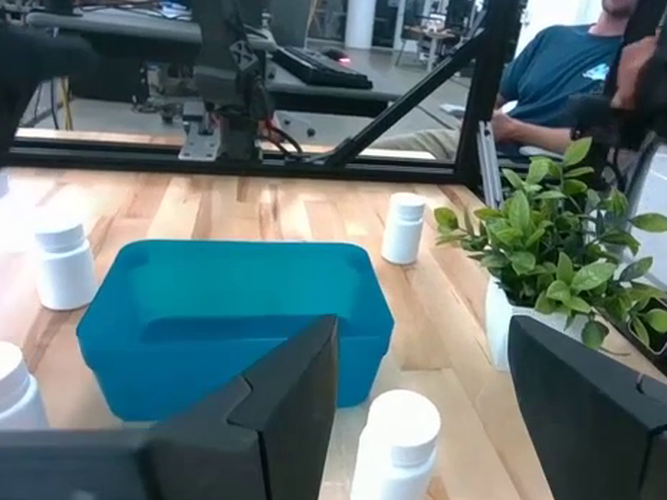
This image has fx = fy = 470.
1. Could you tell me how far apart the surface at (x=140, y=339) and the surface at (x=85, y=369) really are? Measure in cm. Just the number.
4
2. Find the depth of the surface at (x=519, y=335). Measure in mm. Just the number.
94
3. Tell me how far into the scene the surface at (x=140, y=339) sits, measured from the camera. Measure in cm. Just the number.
37
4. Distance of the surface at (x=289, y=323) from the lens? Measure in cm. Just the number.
40
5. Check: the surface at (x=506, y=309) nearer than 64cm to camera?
yes
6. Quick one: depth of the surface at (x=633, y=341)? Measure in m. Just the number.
0.40
